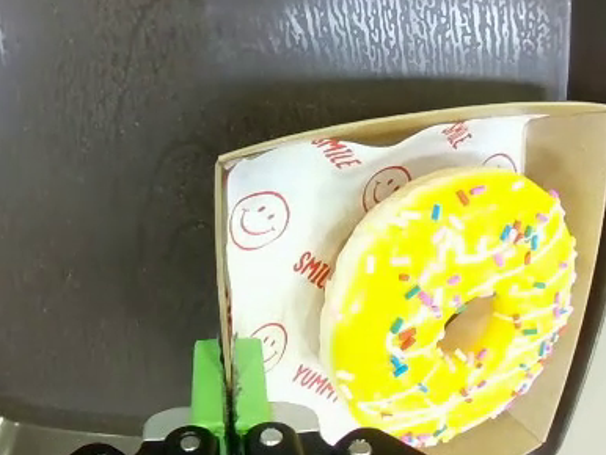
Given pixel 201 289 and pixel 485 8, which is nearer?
pixel 485 8

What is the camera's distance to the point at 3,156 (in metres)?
0.190

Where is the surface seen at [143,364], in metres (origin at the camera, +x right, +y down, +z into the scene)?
(-0.066, 0.058, 0.227)

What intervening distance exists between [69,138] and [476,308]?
15.5cm

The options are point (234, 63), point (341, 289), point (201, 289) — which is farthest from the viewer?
point (201, 289)

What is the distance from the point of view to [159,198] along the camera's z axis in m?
0.198

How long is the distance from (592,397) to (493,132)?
0.155 m

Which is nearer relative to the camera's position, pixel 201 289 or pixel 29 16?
pixel 29 16

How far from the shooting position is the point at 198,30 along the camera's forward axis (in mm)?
175

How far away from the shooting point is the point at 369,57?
180 mm

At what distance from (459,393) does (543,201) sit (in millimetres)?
71

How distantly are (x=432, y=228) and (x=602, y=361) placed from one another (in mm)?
146

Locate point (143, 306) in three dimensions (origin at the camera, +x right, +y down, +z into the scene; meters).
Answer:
(-0.062, 0.032, 0.216)

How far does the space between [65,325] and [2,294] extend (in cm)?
3.0

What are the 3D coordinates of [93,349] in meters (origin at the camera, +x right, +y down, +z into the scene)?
(-0.087, 0.052, 0.224)

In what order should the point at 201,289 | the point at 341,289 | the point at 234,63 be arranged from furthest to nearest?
the point at 201,289 > the point at 234,63 > the point at 341,289

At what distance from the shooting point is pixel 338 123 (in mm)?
189

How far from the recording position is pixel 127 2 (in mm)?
171

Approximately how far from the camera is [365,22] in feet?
0.577

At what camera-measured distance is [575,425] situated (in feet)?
0.838

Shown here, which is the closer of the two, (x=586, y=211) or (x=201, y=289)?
(x=586, y=211)

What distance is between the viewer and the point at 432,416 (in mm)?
186

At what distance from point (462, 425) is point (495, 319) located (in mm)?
42
